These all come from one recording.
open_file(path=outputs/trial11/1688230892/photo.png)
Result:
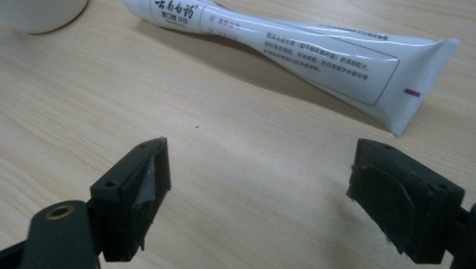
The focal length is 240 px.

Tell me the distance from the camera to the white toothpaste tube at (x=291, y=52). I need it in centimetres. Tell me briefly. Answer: 12.6 cm.
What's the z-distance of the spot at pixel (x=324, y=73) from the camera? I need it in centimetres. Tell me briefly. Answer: Its depth is about 12.5 cm.
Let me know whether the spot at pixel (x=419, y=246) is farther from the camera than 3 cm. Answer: Yes
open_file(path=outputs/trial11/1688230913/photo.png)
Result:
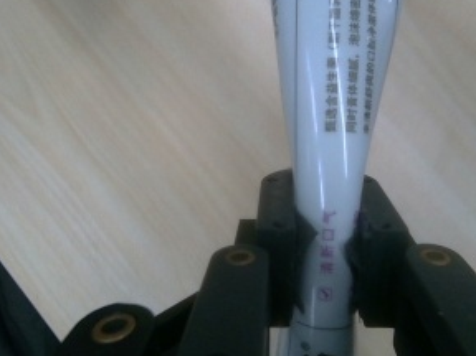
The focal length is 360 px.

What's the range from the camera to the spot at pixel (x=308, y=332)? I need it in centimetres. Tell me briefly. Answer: Its depth is about 8.1 cm.
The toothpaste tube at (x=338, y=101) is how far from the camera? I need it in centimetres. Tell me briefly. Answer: Close to 8.0 cm.
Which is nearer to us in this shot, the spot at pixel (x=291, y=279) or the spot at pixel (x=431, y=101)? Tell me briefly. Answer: That's the spot at pixel (x=291, y=279).
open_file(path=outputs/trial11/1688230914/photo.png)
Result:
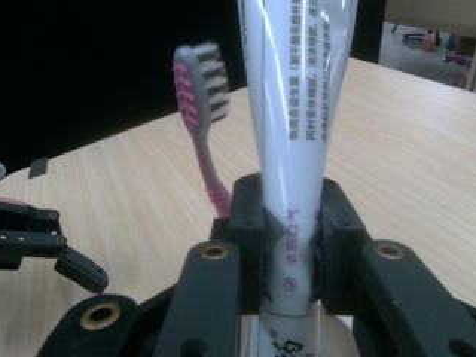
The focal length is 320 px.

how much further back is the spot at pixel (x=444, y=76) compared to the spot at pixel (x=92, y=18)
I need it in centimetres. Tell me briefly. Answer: 114.6 cm.
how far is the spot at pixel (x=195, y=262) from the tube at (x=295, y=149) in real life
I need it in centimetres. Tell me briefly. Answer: Close to 3.8 cm.
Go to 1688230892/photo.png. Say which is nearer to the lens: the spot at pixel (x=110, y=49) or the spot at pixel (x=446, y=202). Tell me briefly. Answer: the spot at pixel (x=446, y=202)
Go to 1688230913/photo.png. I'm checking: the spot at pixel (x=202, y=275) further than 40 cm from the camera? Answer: No
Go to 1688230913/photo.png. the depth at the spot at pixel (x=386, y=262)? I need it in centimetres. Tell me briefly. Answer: 7.3 cm from the camera.
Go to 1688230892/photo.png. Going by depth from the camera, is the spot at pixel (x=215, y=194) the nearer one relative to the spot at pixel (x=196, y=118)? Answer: Yes
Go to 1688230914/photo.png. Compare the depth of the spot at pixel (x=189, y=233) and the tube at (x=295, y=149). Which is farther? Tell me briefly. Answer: The spot at pixel (x=189, y=233) is the more distant one.
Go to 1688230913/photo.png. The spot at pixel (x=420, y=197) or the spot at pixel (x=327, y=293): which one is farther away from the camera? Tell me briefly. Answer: That's the spot at pixel (x=420, y=197).
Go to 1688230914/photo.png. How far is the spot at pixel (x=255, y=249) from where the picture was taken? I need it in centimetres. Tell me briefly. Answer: 7.6 cm.
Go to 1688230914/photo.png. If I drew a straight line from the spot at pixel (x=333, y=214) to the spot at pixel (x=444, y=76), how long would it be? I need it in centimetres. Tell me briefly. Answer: They're about 195.7 cm apart.
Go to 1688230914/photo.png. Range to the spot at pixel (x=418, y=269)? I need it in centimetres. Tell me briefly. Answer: The depth is 6.3 cm.
